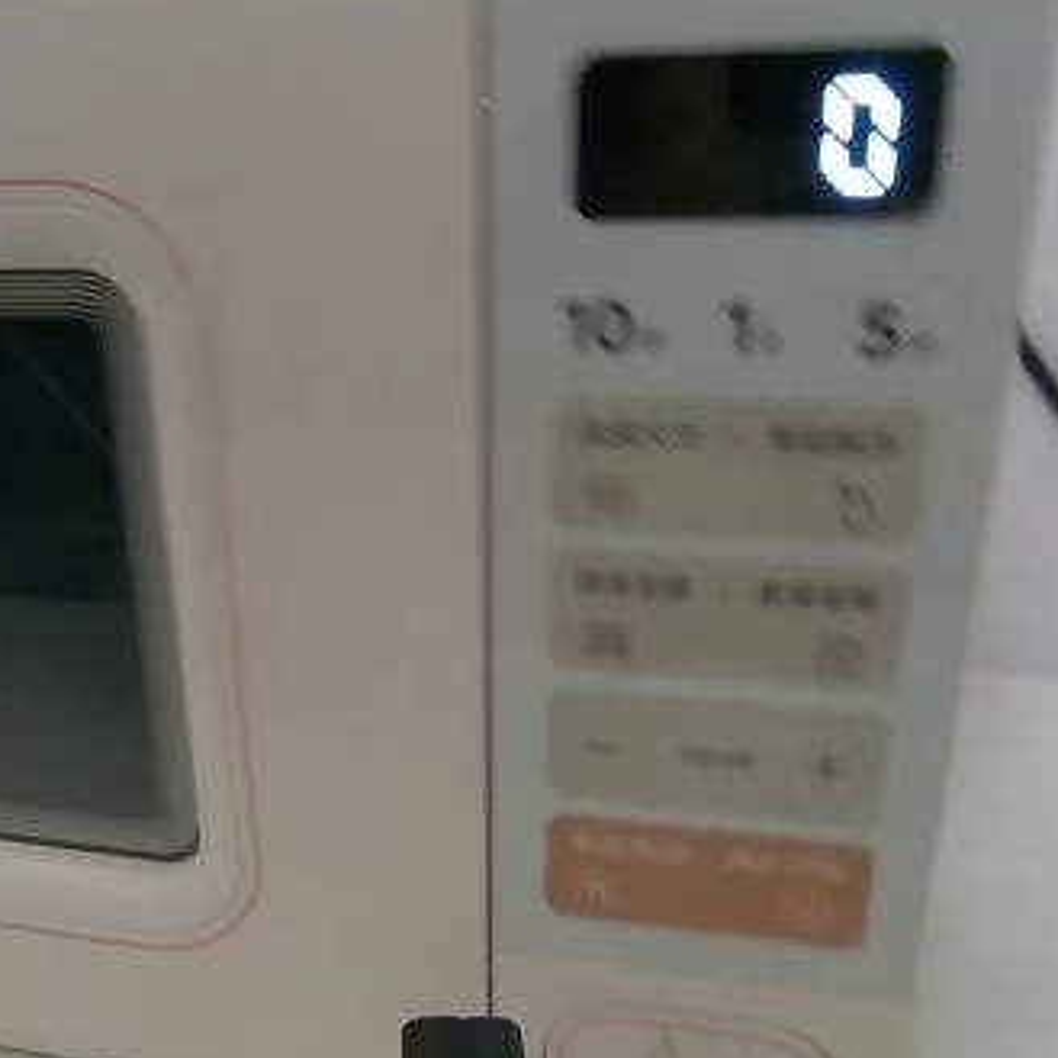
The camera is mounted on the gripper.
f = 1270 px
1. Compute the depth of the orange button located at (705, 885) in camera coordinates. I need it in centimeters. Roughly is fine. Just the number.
24
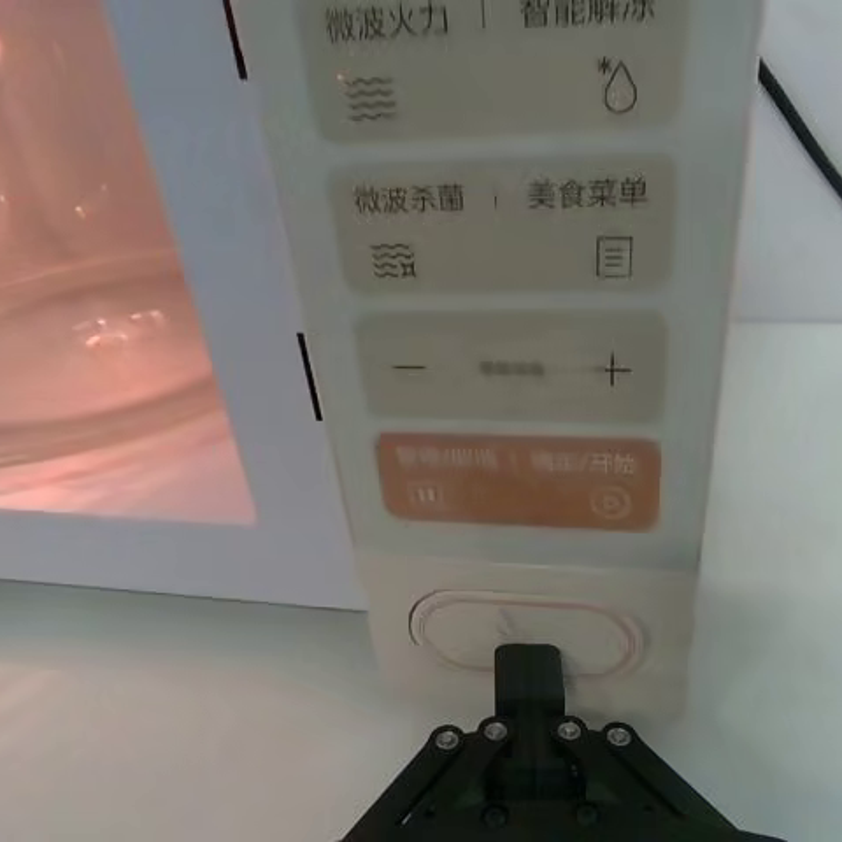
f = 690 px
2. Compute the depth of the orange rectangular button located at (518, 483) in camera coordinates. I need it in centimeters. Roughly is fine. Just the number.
15
